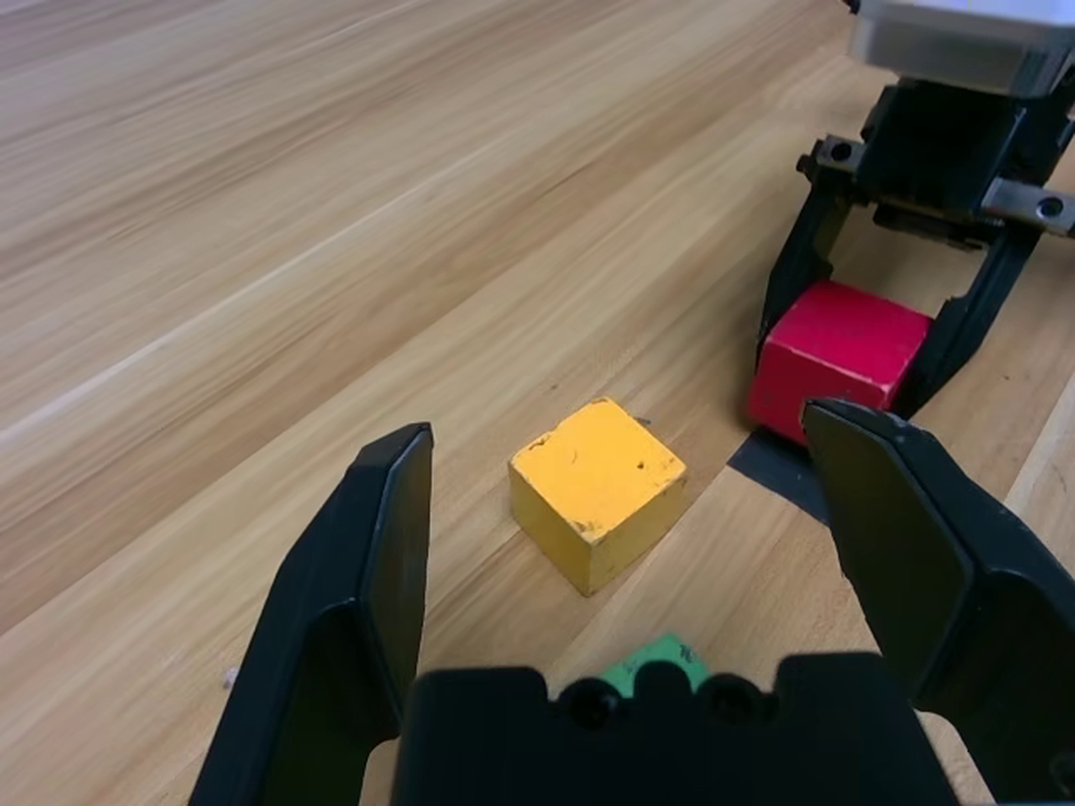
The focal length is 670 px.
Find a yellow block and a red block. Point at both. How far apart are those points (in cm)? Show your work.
Yellow block: at (595, 486), depth ≈ 19.5 cm
Red block: at (845, 343), depth ≈ 21.5 cm
Difference in the image plane ≈ 9.4 cm
Depth difference = 21.5 − 19.5 = 2.0 cm
Total distance = √(difference in the image plane² + depth difference²) = √(9.4² + 2.0²) = 9.6 cm
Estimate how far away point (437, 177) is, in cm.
35.8
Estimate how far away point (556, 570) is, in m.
0.220
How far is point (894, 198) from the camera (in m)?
0.209
